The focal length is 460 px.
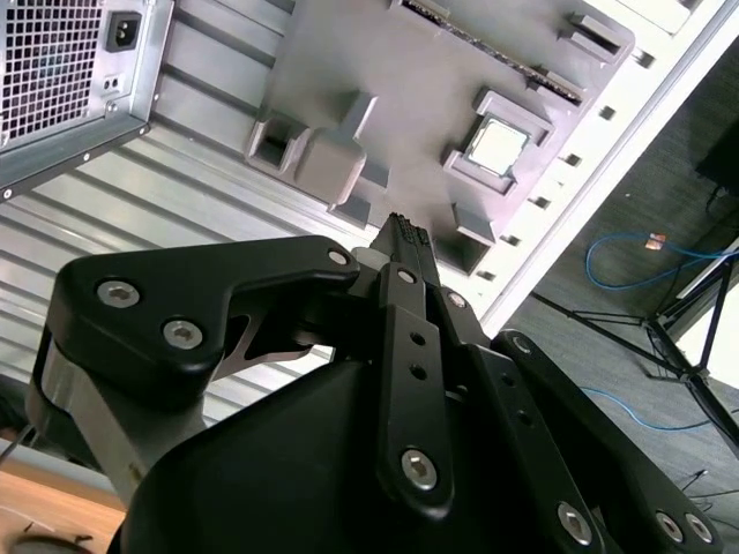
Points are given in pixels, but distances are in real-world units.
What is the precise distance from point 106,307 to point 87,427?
0.074ft

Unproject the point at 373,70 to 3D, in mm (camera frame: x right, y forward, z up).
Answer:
(4, 327, 145)

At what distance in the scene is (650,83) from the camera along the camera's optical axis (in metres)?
0.322

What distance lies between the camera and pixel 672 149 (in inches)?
45.29

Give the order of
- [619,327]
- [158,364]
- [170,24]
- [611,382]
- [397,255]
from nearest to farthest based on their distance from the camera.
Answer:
[158,364] < [397,255] < [170,24] < [619,327] < [611,382]

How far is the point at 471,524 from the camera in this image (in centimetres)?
6.7

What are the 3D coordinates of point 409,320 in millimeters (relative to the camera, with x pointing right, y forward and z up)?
(9, 101, -10)

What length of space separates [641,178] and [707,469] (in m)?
1.283

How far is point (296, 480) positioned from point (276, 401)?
0.015 metres

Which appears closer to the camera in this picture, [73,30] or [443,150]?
[73,30]

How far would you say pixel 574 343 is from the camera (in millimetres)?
1487

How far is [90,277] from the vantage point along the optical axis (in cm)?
7.5

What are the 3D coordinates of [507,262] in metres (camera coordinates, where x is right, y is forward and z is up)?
(0.123, 0.404, 0.009)

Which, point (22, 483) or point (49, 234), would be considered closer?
point (49, 234)

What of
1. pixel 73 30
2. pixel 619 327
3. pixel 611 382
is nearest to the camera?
pixel 73 30

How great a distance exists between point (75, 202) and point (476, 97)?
1.166 ft

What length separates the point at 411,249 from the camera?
151mm

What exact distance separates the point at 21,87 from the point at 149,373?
0.249 m

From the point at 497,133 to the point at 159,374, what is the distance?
311 millimetres

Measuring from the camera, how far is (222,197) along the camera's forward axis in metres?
0.394

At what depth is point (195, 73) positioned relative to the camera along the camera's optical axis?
1.128ft

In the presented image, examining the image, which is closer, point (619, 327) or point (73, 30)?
point (73, 30)

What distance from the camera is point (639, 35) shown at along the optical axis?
1.005 feet
